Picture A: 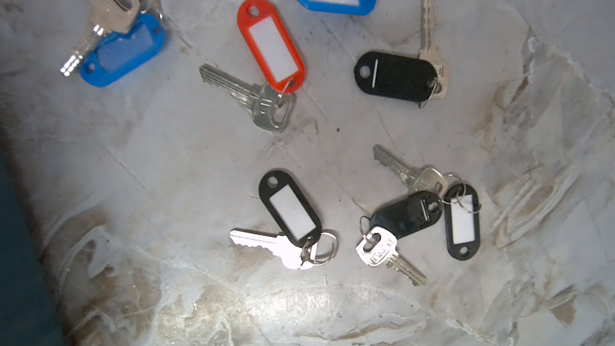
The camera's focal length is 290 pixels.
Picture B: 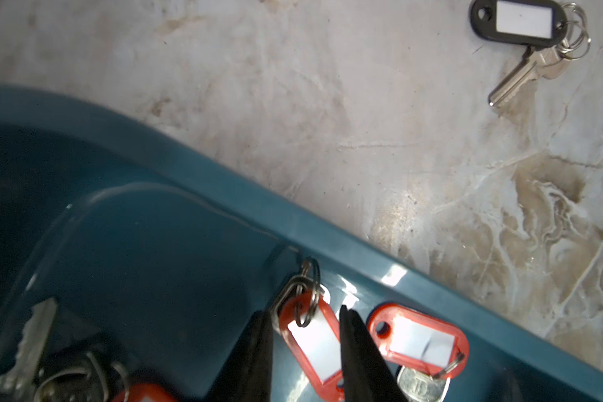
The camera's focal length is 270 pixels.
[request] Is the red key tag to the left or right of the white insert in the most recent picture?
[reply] Left.
